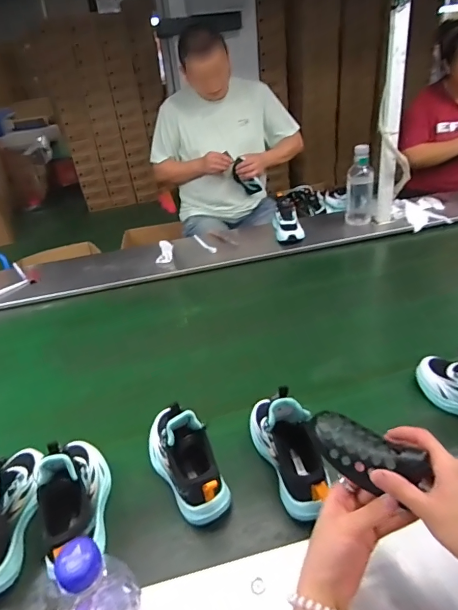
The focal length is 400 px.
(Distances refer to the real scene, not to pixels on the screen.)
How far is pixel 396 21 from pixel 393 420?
110.8 centimetres

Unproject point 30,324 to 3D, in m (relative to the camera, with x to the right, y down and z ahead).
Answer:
(-0.471, 0.045, 0.936)

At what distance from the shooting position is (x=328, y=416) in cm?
47.1

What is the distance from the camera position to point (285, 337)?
928 mm

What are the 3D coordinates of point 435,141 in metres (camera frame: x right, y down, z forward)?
(1.061, -0.843, 2.025)

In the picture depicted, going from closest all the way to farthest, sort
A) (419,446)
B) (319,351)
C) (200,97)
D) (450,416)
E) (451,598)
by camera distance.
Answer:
(419,446), (451,598), (450,416), (319,351), (200,97)

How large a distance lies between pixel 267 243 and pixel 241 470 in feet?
4.02

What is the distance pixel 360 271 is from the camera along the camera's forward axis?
1408 millimetres

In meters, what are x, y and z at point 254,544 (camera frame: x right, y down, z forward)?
(0.033, 0.312, 0.543)

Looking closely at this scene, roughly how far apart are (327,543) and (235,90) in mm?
1703

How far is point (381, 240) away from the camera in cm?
140.8

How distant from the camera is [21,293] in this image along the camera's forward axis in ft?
3.77

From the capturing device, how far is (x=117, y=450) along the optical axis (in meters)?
0.70

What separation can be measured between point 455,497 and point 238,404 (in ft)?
1.82

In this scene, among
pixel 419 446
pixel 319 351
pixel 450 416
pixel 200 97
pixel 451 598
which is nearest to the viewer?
pixel 419 446

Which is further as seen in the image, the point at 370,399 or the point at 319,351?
the point at 319,351

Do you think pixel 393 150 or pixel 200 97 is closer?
pixel 393 150

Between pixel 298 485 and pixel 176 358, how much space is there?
0.48m

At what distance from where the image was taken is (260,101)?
1701 mm

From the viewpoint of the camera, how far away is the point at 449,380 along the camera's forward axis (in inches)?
27.52

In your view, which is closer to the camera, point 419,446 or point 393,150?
point 419,446

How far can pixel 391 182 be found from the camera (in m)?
1.32

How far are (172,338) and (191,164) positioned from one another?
3.166 feet
